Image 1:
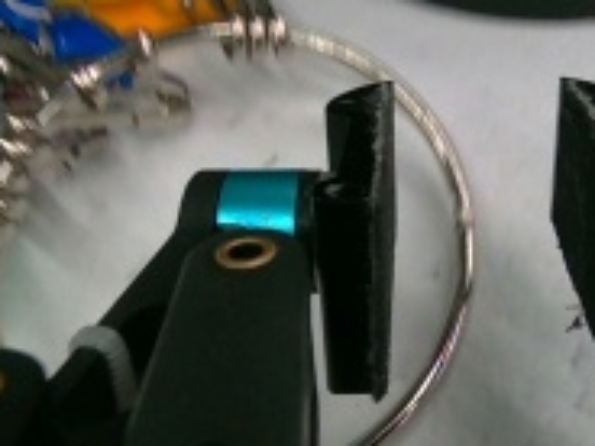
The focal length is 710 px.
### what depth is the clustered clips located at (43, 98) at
142 millimeters.

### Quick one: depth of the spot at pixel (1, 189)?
126 millimeters.

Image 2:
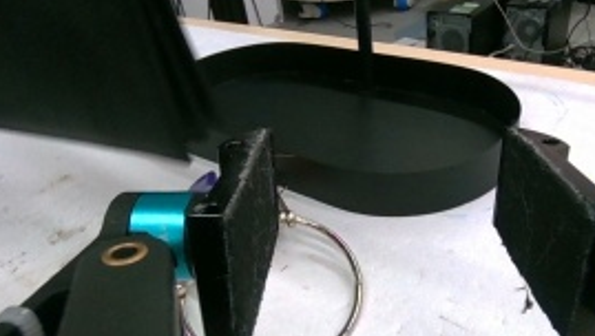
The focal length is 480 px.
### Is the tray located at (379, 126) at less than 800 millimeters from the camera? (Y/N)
Y.

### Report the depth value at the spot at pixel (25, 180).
378 millimeters.

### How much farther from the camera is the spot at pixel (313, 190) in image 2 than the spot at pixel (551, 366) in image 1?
177 millimeters.

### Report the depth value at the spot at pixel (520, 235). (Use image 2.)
96 millimeters.

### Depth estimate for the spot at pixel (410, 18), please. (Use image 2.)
2696 millimeters.

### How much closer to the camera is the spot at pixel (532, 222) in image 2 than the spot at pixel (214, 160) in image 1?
60 millimeters.

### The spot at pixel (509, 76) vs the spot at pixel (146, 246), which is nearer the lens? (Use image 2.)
The spot at pixel (146, 246).

